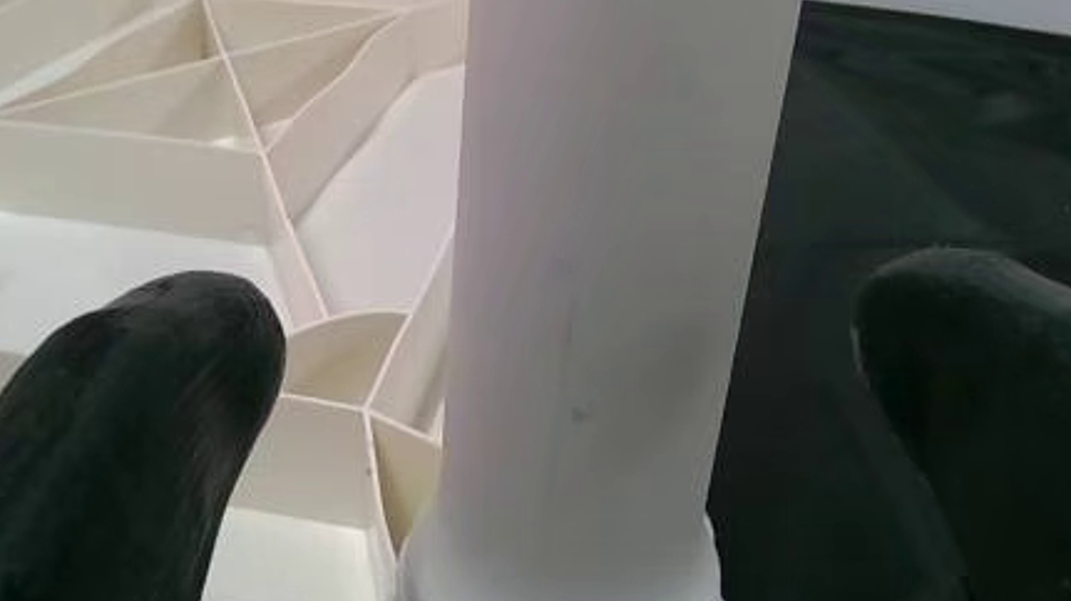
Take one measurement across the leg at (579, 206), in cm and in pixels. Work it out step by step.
Actual span ≈ 3.6 cm
Edges: (461, 194), (757, 225)
Apparent span = √((757 - 461)² + (225 - 194)²) = 298 px
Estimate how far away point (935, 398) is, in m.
0.089
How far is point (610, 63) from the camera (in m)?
0.106
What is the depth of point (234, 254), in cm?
32.6
